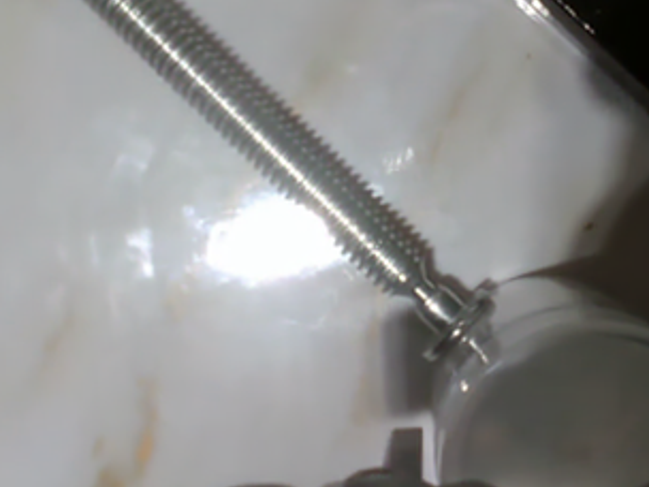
distance camera to pixel [321, 409]: 279 mm
z offset pixel [267, 453] from pixel [645, 436]: 70 mm
line length pixel [645, 436] to pixel [321, 409]: 99 mm
depth reading for pixel [167, 107]: 275 mm
pixel [167, 120] z-depth: 275 mm
direct distance pixel [120, 193]–pixel [167, 120]: 24 mm
pixel [265, 265] camera depth: 277 mm
3D dist pixel [267, 453] to pixel [265, 265]: 54 mm
